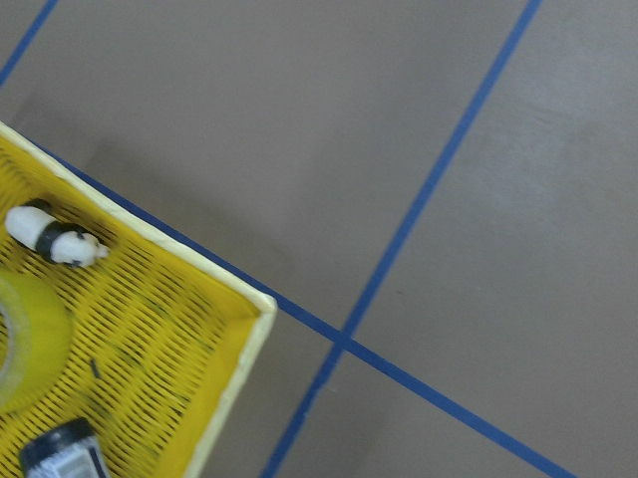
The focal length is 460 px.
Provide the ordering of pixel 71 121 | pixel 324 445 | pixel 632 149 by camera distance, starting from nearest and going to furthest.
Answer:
1. pixel 324 445
2. pixel 632 149
3. pixel 71 121

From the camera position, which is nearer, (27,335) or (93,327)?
(27,335)

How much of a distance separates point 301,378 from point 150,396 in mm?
115

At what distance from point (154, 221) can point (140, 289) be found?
57mm

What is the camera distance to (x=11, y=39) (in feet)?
1.413

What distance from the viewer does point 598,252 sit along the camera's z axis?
0.344 metres

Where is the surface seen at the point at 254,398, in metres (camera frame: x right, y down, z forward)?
(-0.048, 0.121, 0.343)

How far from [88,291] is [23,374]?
0.074 metres

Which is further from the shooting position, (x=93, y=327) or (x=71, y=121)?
(x=71, y=121)

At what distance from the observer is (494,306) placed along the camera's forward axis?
13.54 inches

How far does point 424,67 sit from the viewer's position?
38.5 cm

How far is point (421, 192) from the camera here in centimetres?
36.5

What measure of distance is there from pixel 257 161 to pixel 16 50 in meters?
0.262

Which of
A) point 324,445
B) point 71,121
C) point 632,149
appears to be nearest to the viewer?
point 324,445

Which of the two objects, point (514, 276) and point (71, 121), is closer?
point (514, 276)

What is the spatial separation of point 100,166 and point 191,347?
0.177 meters

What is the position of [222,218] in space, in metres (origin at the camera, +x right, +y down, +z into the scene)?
(-0.079, -0.015, 0.376)

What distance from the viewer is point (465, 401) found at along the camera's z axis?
13.05 inches

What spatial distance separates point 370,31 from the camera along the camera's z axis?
39.6 centimetres

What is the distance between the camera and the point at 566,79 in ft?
1.221

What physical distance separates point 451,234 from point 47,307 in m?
0.317

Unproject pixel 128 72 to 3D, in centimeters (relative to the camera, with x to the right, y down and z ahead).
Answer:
(-17.1, -14.8, 41.1)

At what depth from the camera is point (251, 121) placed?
39.1 cm
